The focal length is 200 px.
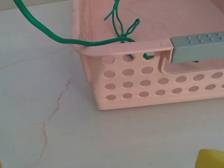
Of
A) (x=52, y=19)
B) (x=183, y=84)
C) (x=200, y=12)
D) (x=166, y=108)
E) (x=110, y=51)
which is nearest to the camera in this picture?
(x=110, y=51)

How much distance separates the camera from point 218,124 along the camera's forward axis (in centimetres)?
17.9

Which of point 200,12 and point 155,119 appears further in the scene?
point 200,12

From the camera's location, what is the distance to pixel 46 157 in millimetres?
166

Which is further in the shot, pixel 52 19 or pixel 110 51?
pixel 52 19

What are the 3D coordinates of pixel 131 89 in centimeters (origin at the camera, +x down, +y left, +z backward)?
(0.5, -1.6, -16.5)

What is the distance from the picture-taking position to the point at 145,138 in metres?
0.174

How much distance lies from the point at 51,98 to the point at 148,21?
18.2 cm

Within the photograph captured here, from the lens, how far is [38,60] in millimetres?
256

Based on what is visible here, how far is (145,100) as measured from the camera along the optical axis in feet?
0.593

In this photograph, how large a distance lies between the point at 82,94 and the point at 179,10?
20.6 cm

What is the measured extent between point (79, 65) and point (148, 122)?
0.112 m

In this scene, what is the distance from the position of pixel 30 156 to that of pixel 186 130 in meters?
0.141

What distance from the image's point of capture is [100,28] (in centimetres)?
29.0

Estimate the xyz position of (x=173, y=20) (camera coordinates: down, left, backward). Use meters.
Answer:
(-0.091, -0.088, -0.290)

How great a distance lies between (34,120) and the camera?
7.55 inches

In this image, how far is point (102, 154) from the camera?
0.165 meters

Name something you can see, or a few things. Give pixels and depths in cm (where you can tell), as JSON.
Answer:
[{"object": "green cable", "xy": [123, 40]}, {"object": "pink basket", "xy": [154, 95], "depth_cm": 17.5}]
